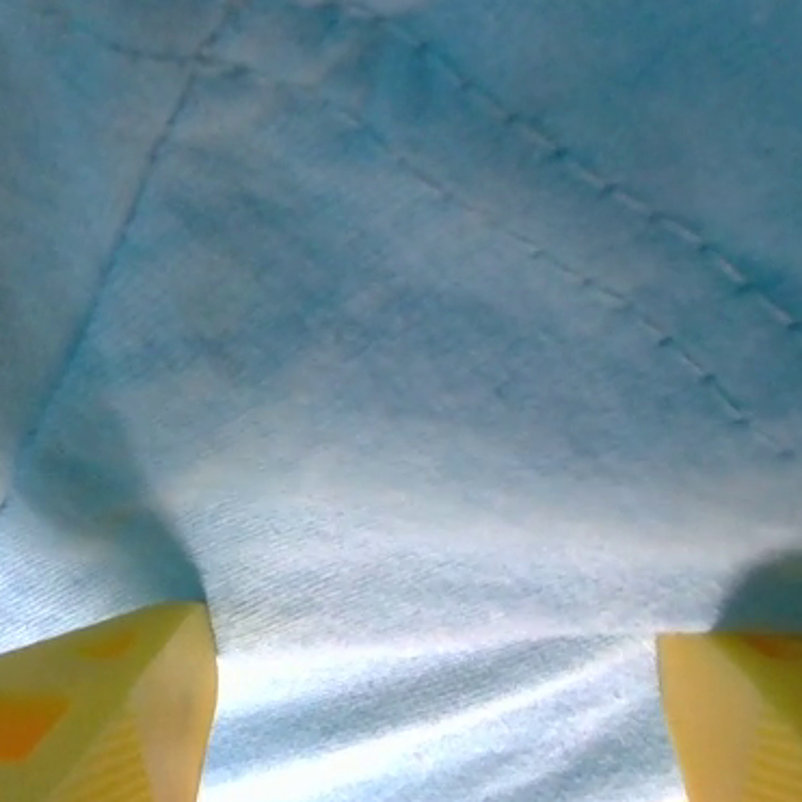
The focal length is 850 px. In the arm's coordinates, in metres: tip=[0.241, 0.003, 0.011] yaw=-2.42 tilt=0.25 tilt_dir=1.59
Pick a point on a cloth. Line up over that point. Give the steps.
Cloth: pixel (385, 228)
Spot straight below the gripper: (441, 642)
Offset right in the image ≈ -0.005 m
Offset up in the image ≈ 0.051 m
Image right, in the arm's axes = (cos(yaw), sin(yaw)) = (cos(-2.42), sin(-2.42)) = (-0.751, -0.661)
Image up, in the arm's axes = (-sin(yaw), cos(yaw)) = (0.661, -0.751)
Move = offset right · image right + offset up · image up = -0.005 · (-0.751, -0.661) + 0.051 · (0.661, -0.751) = (0.037, -0.035) m
Target = tip + move = (0.241, 0.003) + (0.037, -0.035) = (0.278, -0.032) m
Length of the move = √(0.037² + (-0.035)²) = 0.051 m
Already lined up (within 0.02 m)? 0.051 ≥ 0.02, so no
